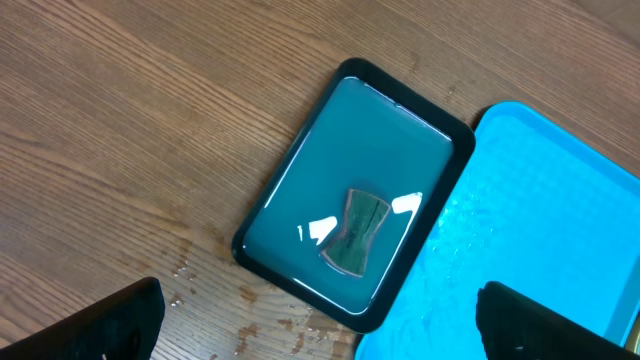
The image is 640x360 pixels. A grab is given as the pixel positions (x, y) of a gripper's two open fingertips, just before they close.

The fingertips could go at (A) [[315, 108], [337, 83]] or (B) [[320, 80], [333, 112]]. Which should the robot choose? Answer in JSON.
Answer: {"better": "B", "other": "too_narrow"}

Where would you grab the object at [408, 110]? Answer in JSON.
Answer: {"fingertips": [[301, 115], [321, 126]]}

